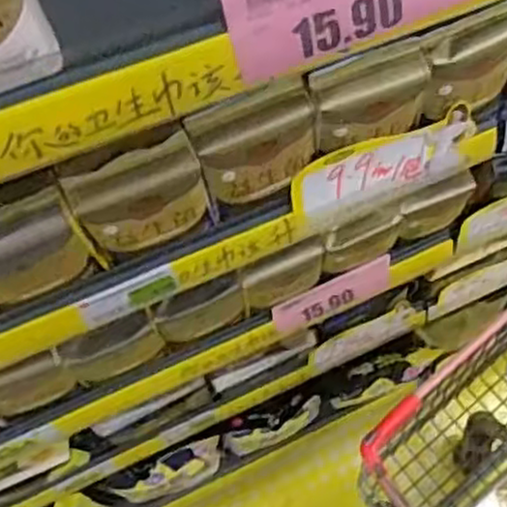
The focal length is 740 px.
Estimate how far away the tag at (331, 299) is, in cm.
86.0
